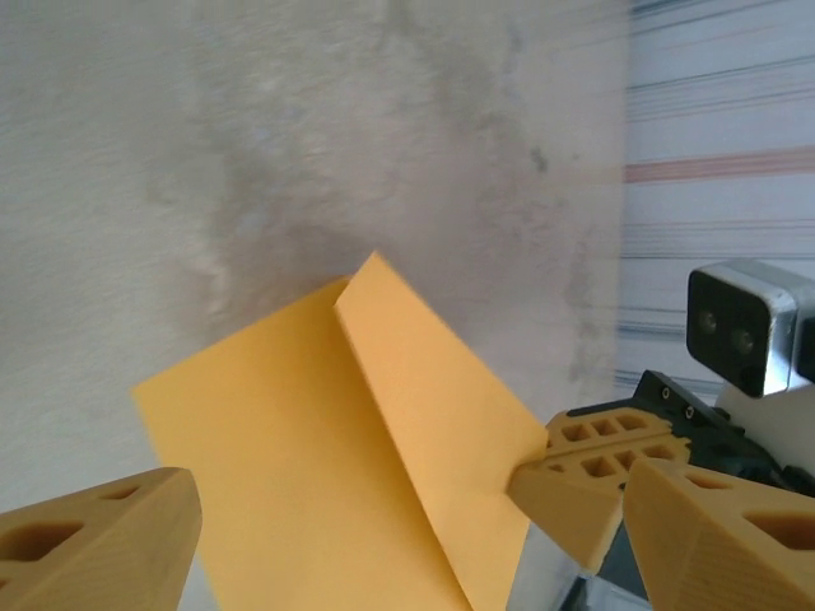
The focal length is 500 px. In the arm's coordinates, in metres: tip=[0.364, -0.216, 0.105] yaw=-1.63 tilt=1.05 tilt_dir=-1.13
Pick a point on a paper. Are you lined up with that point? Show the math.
Paper: pixel (338, 509)
Going straight down, the gripper lands at: (149, 415)
Error right in the image: about 0.063 m
Error up in the image: about -0.046 m
Image right, in the arm's axes = (cos(yaw), sin(yaw)) = (cos(-1.63), sin(-1.63)) = (-0.059, -0.998)
Image up, in the arm's axes = (-sin(yaw), cos(yaw)) = (0.998, -0.059)
Move = error right * image right + error up * image up = 0.063 * (-0.059, -0.998) + (-0.046) * (0.998, -0.059) = (-0.050, -0.060) m
New position = tip + move = (0.364, -0.216) + (-0.050, -0.060) = (0.314, -0.276) m
Distance to move = sqrt((-0.050)^2 + (-0.060)^2) = 0.078 m
Lined up (within 0.02 m)? 0.078 >= 0.02, so no
